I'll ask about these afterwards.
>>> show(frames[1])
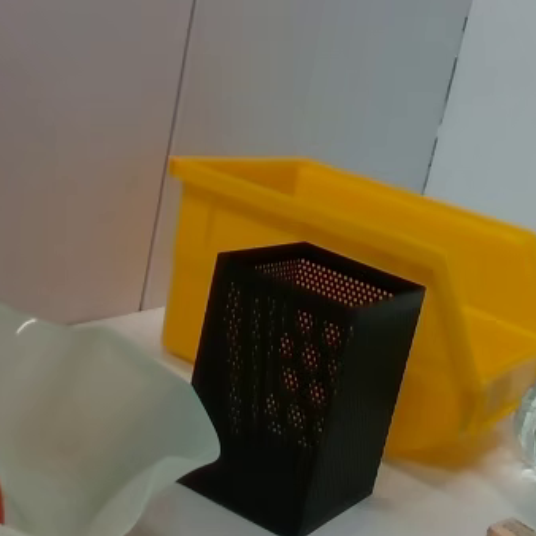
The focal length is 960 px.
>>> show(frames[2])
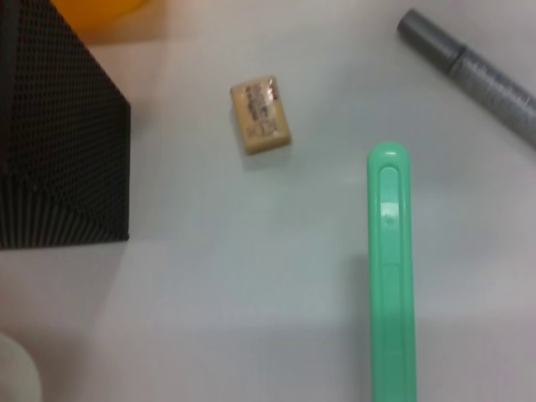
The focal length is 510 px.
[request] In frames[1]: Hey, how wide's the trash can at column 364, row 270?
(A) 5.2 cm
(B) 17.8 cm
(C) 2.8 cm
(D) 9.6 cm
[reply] D
